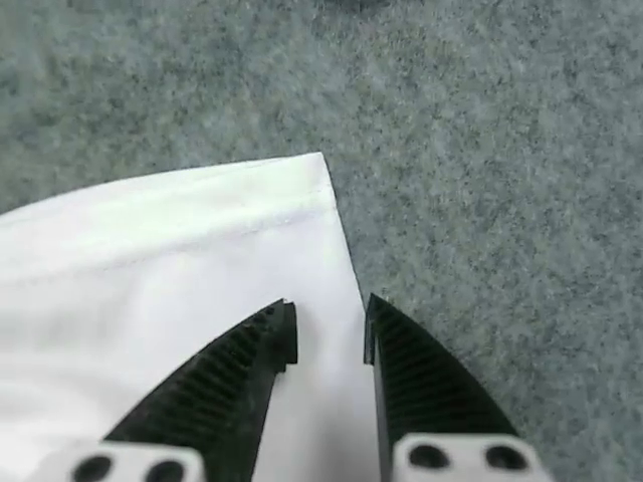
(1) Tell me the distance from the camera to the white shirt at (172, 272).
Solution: 4.9 inches
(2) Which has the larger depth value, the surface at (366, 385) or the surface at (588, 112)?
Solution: the surface at (588, 112)
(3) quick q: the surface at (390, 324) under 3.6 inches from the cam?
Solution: nope
